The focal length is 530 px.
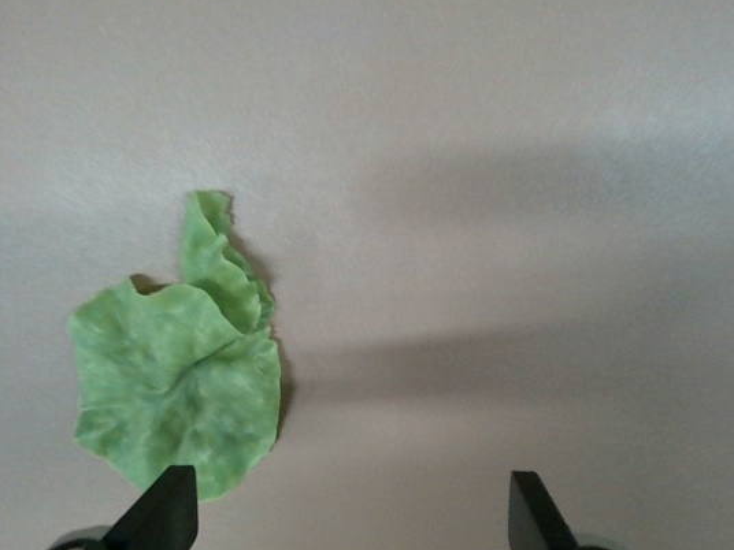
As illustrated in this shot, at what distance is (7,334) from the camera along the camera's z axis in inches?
10.22

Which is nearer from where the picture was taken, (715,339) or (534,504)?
(534,504)

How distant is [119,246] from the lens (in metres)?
0.25

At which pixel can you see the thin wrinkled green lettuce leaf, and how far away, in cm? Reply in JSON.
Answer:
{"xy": [181, 370], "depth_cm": 24.3}

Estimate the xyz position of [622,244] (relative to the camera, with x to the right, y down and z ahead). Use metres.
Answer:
(0.117, -0.014, 0.239)

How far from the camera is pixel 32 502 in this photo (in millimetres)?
274

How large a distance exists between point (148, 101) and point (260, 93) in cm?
5.0

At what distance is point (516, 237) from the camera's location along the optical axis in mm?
241

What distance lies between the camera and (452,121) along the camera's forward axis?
234 mm

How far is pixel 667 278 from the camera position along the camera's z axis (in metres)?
0.24

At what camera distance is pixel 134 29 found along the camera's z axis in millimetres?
234

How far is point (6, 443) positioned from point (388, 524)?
197 millimetres

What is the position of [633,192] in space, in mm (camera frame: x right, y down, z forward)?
(120, -37, 235)

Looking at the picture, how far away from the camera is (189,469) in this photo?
147 mm

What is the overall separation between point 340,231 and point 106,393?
0.446 feet

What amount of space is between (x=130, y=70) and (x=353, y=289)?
0.448 feet

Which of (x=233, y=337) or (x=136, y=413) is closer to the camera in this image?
(x=233, y=337)

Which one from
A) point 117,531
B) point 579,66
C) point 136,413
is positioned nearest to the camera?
point 117,531
